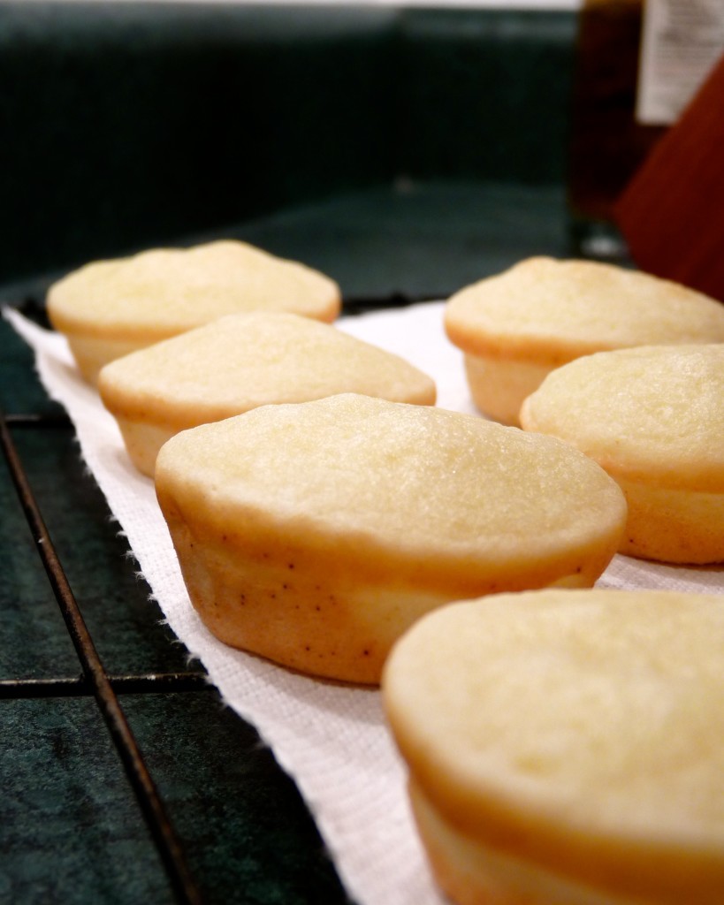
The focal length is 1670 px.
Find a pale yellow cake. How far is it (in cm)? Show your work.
Position in the image: (373, 524)
Edge pixels: (174, 535), (622, 505)
Apparent size = sqrt((622 - 174)**2 + (535 - 505)**2) = 449 px
Actual size ~ 7.0 cm
Distance from the camera = focal length * actual size / apparent size = 1670 * 7.0 / 449 = 26.0 cm
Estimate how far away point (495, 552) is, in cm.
24.8
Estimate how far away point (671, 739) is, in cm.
20.5
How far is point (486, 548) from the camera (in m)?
0.248
